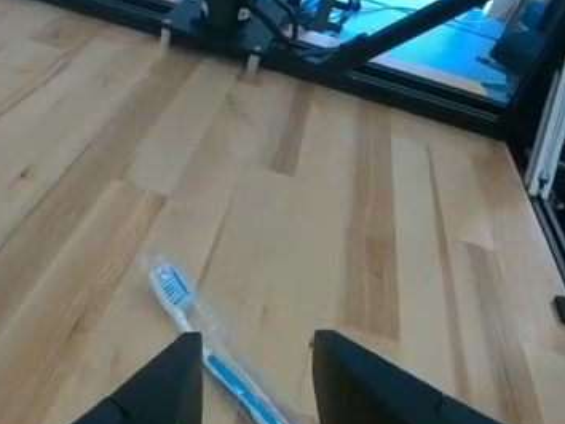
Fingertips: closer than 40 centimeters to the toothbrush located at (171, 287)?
Yes.
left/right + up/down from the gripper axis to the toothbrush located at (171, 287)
3.7 centimeters left / 7.2 centimeters down.
